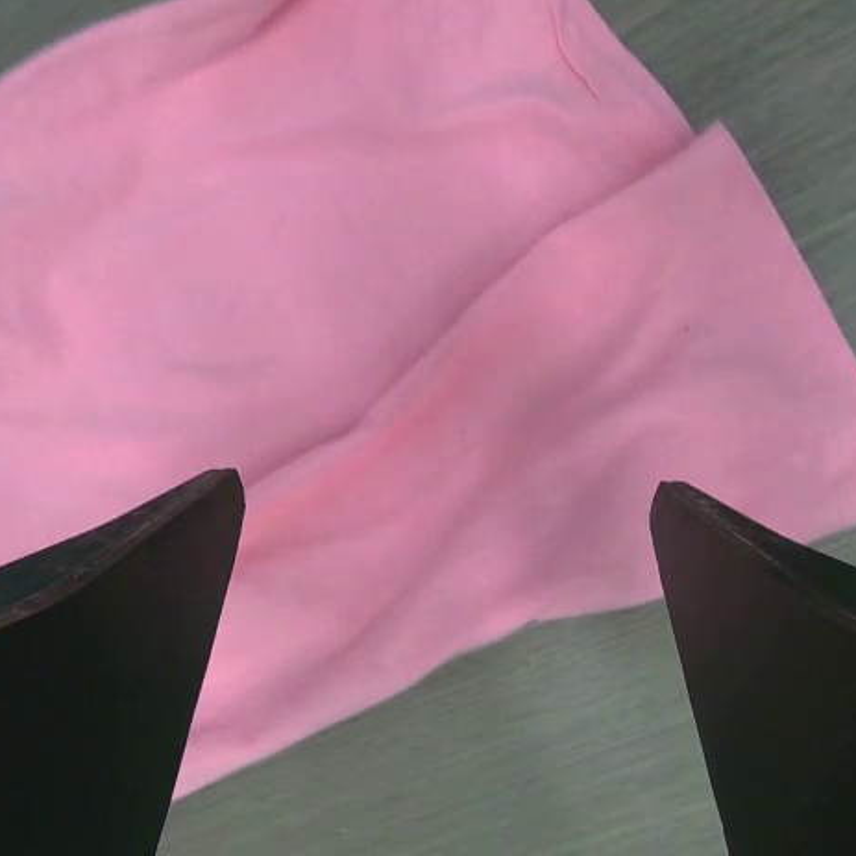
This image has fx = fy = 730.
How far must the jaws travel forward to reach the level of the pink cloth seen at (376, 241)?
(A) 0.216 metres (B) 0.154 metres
(B) 0.154 metres
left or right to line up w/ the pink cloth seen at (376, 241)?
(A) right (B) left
(B) left
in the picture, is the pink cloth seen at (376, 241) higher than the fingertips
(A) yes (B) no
(A) yes
